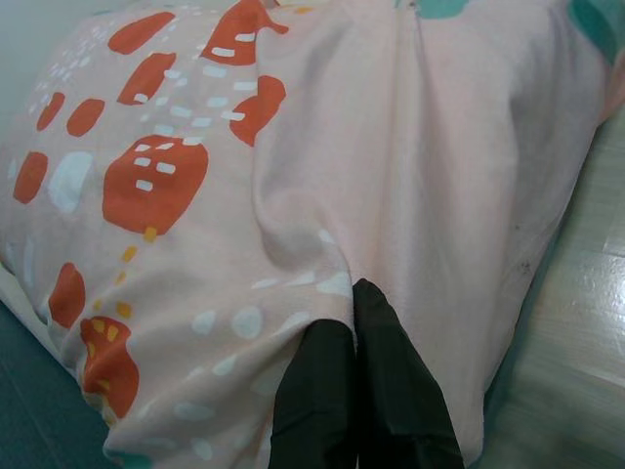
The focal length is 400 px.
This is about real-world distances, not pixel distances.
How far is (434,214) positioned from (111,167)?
154 millimetres

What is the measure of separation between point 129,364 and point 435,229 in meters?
0.117

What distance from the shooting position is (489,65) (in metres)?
0.175

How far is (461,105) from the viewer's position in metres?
0.165

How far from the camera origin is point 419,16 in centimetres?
19.1

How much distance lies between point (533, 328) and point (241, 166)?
0.627 metres

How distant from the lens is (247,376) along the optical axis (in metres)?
0.100

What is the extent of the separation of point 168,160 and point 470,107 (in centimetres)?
13.2

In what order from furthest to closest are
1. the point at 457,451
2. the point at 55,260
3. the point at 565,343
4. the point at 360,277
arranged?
the point at 565,343 > the point at 55,260 > the point at 360,277 > the point at 457,451

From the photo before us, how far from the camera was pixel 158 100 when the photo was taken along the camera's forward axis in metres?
0.208

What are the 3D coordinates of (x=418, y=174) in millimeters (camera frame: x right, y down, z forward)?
(36, -21, 138)

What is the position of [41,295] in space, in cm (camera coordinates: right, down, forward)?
(-14.9, 3.4, 21.8)

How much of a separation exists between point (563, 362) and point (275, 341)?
0.637 meters

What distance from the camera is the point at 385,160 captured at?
14.6cm

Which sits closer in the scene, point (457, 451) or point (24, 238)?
point (457, 451)

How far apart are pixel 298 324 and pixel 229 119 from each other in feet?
0.393

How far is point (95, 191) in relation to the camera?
0.199m

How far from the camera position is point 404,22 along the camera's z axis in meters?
0.186

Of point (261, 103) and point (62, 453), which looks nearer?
point (261, 103)

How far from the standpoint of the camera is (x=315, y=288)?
104mm

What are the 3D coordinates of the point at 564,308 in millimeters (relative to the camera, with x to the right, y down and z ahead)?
(391, 116, 615)

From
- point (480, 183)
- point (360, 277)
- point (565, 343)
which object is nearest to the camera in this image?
point (360, 277)

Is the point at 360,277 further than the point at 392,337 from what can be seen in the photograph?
Yes
